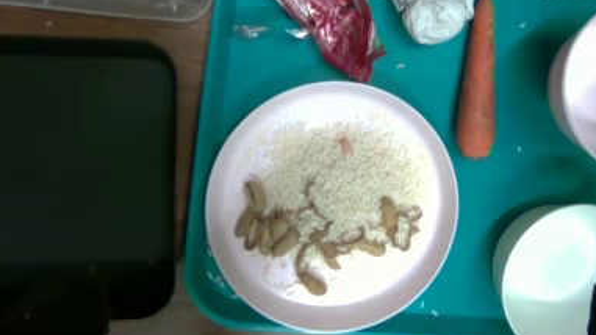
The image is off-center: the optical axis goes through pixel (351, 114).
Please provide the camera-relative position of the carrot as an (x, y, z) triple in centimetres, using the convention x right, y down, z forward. (9.4, 0.4, 38.1)
